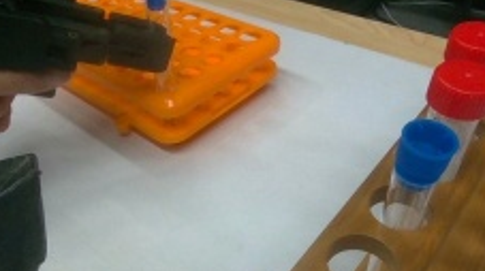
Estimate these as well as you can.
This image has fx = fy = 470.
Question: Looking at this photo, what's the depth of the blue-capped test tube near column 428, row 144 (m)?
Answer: The depth is 0.141 metres.

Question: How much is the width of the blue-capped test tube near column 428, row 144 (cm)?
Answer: About 1.3 centimetres, judging by the image.

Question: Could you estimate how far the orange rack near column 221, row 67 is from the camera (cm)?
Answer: Somewhere near 33.0 centimetres.

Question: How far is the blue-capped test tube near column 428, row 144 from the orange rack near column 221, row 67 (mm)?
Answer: It comes to 207 millimetres.

